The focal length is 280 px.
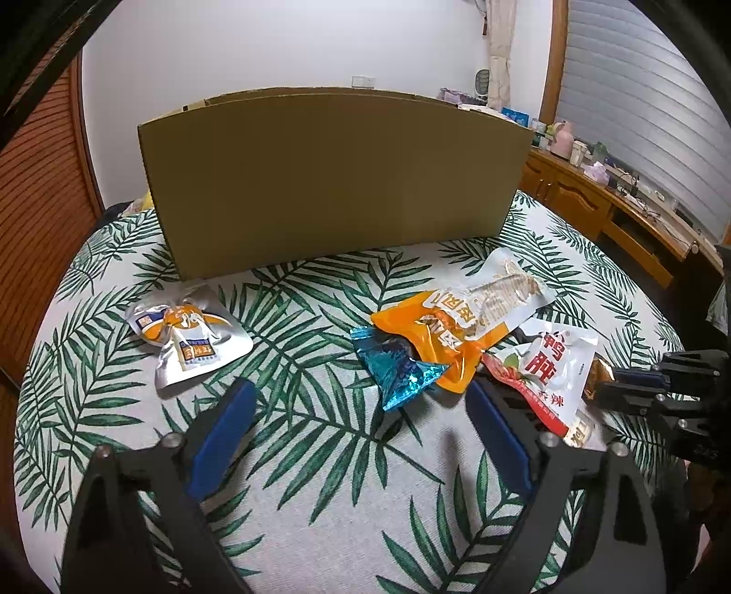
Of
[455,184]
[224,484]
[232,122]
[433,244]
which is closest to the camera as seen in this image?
[224,484]

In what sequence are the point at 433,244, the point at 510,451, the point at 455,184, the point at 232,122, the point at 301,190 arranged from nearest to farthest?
1. the point at 510,451
2. the point at 232,122
3. the point at 301,190
4. the point at 455,184
5. the point at 433,244

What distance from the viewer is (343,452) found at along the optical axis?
11.5 centimetres

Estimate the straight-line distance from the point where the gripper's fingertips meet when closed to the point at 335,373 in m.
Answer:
0.021

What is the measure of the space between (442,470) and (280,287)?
15.1 centimetres

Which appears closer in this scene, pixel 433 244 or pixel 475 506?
pixel 475 506

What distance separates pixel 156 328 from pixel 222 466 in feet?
0.366

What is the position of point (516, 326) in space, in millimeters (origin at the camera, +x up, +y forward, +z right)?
(-16, 172, 106)

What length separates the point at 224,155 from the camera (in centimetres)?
13.1

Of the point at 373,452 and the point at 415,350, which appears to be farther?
the point at 415,350

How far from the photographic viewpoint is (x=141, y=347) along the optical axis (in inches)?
5.45

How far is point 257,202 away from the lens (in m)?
0.163

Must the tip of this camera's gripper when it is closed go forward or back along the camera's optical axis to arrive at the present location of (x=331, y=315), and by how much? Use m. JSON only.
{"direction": "forward", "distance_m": 0.044}

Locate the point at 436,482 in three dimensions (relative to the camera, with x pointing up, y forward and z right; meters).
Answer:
(-0.081, 0.106, 0.033)

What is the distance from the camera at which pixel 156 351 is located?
0.139 m

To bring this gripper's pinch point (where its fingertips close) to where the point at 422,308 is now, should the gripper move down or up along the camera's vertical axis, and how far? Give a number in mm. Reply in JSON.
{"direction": "up", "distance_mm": 32}

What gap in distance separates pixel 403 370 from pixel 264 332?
0.086m

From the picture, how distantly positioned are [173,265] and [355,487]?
0.707 feet

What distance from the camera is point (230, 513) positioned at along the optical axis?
8.6 cm

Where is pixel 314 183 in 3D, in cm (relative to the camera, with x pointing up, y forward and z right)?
(7.7, 16.8, -3.2)

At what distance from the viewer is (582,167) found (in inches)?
43.27

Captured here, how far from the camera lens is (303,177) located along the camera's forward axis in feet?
0.532

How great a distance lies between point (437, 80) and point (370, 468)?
2449mm

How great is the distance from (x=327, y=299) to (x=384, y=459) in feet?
0.353

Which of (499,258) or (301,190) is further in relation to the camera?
(499,258)

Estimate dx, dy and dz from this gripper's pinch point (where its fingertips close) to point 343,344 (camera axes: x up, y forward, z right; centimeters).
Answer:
(1.1, 2.9, -1.1)

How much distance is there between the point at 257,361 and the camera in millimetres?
145
